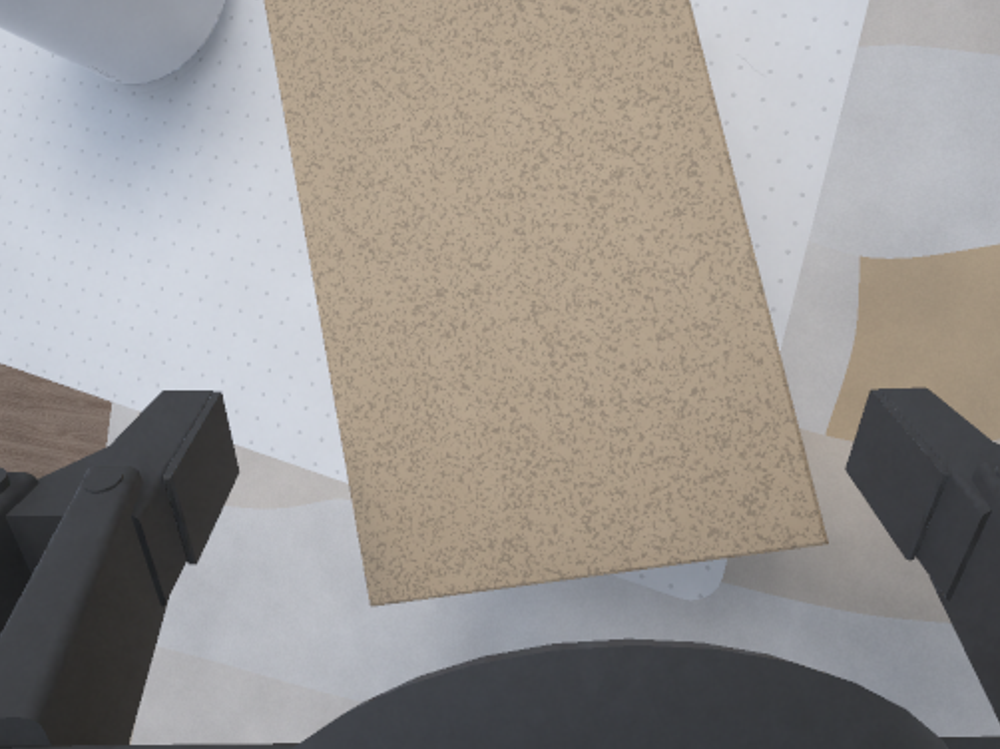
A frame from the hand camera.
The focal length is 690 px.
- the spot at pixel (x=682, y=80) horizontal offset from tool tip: Right by 0.028 m
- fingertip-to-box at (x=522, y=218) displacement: Left by 0.003 m, then up by 0.024 m, then forward by 0.039 m
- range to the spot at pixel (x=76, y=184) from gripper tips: 0.243 m
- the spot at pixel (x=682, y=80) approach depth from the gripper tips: 0.045 m
